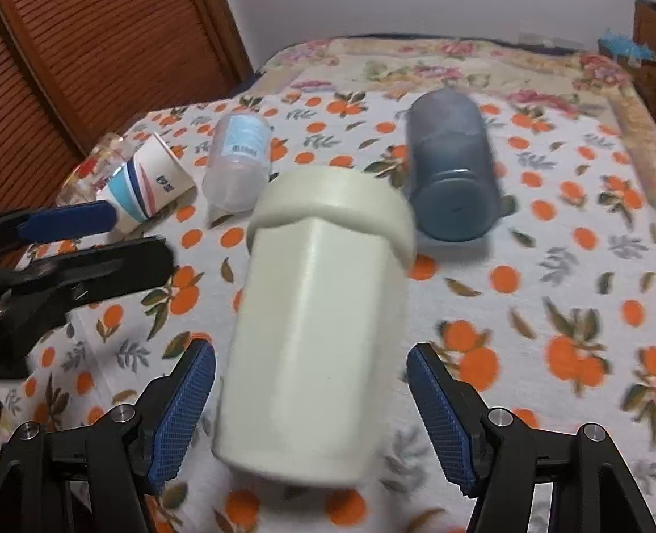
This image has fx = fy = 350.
What depth would a depth sensor at the camera report for the point at (x=138, y=445), in cm? Number only.
Answer:
6.6
Which is further into the scene, the point at (x=545, y=261) or the point at (x=472, y=63)?
Answer:
point at (x=472, y=63)
Which has the lower depth value, the point at (x=230, y=1) or the point at (x=167, y=30)?
Answer:
point at (x=167, y=30)
